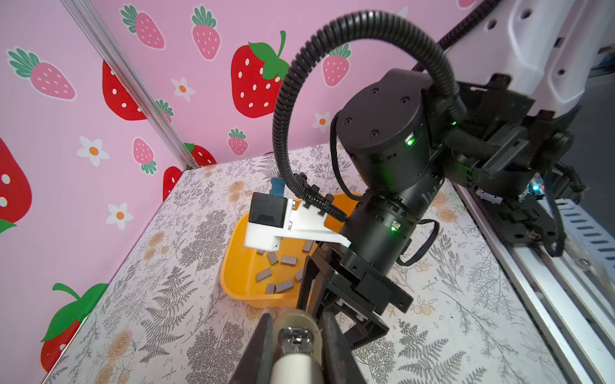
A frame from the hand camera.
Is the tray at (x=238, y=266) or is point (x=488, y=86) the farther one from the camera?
The tray at (x=238, y=266).
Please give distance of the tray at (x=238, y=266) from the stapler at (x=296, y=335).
28.9cm.
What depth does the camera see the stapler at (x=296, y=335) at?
9.2cm.
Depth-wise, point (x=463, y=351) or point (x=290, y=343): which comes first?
Point (x=290, y=343).
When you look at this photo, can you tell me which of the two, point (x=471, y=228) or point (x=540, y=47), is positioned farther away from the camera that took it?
Point (x=471, y=228).
